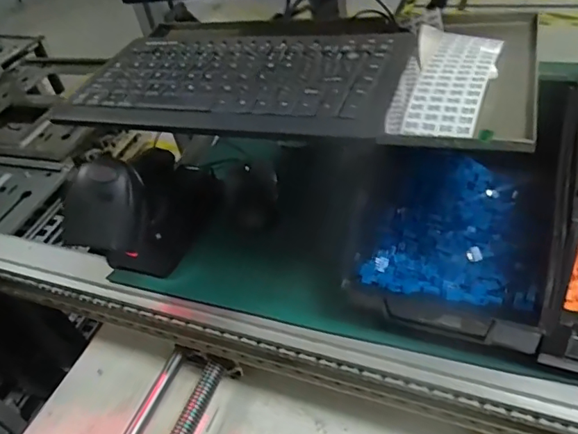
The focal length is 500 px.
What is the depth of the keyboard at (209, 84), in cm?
43.8
